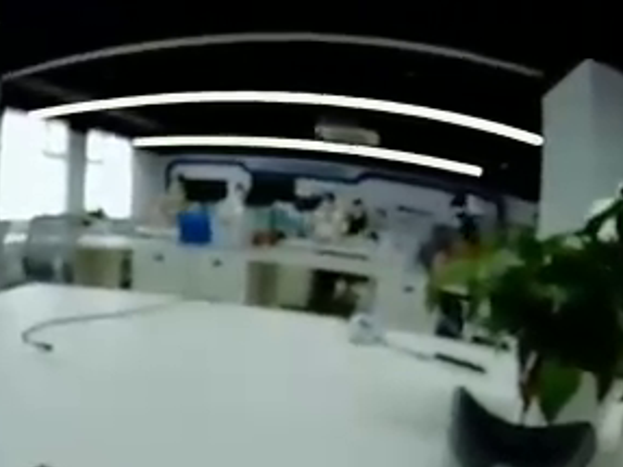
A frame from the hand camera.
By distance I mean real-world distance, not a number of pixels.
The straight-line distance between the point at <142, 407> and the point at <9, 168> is 16.4 feet.
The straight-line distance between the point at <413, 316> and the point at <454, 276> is 7.0 feet.
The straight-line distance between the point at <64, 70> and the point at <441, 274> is 16.3 feet.
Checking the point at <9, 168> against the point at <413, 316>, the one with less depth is the point at <413, 316>.
